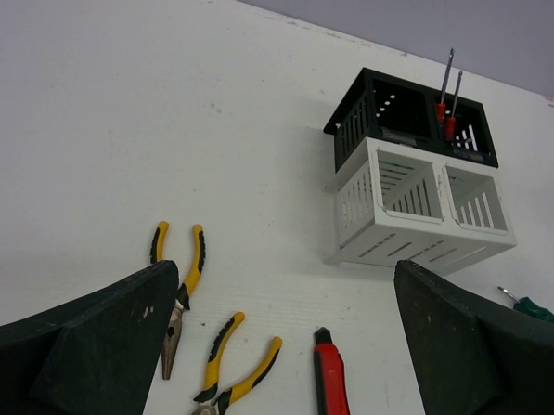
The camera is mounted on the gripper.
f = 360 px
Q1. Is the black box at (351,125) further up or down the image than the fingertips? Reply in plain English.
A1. The black box at (351,125) is further up in the image.

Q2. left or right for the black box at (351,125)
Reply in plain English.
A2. In the photo, the black box at (351,125) is found to the right of the gripper.

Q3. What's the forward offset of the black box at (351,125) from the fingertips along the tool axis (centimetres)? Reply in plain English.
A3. The axial distance from the jaws to the black box at (351,125) is 32.3 cm.

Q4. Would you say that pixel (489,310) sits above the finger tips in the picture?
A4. No.

